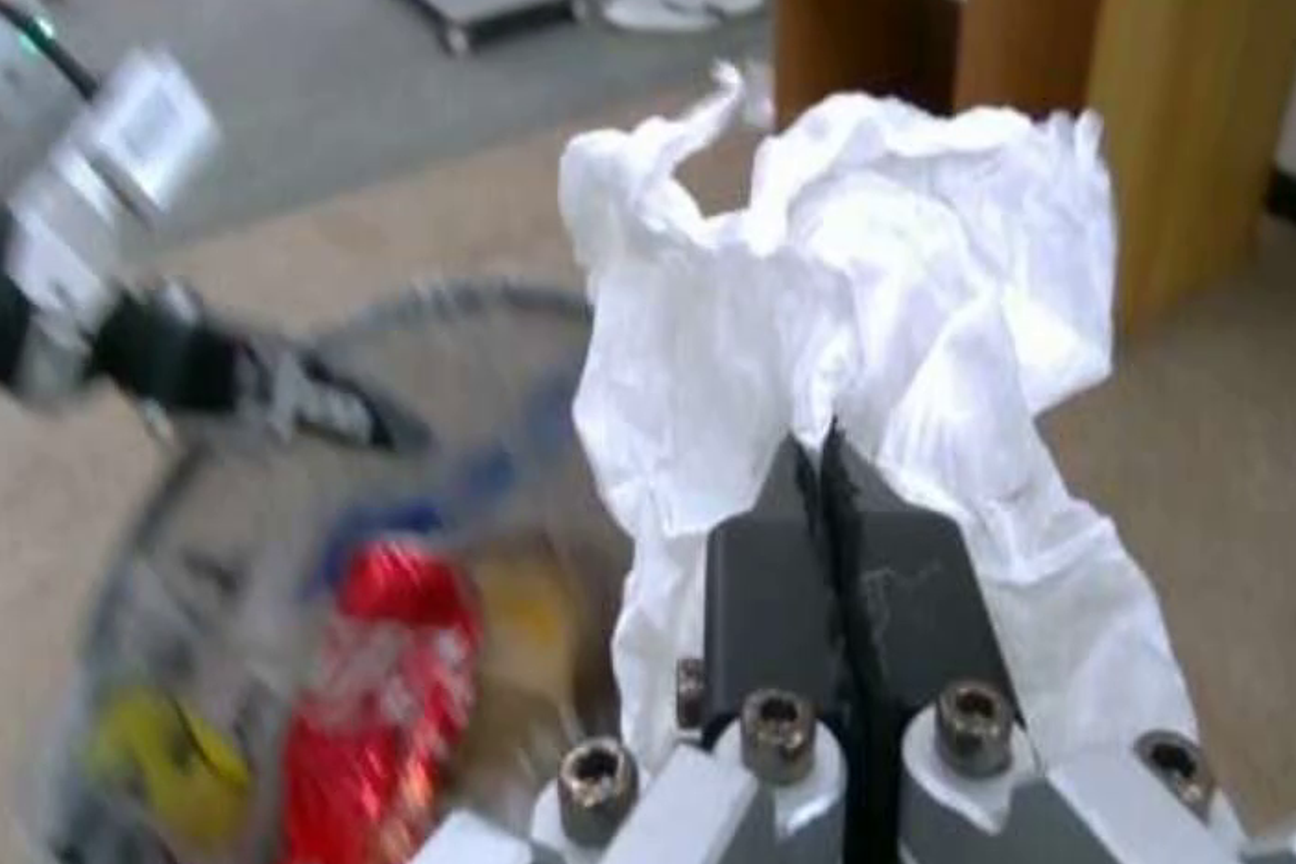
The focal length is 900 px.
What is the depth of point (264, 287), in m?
1.249
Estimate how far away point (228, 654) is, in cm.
34.8
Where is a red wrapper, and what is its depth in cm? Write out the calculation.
Pixel: (375, 733)
Opposite edges: (297, 716), (448, 765)
Apparent span = sqrt((448 - 297)^2 + (765 - 716)^2) = 159 px
Actual span: about 6.4 cm
Distance from the camera = focal length * actual span / apparent span = 900 * 6.4 / 159 = 36.2 cm
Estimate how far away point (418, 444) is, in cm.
40.0
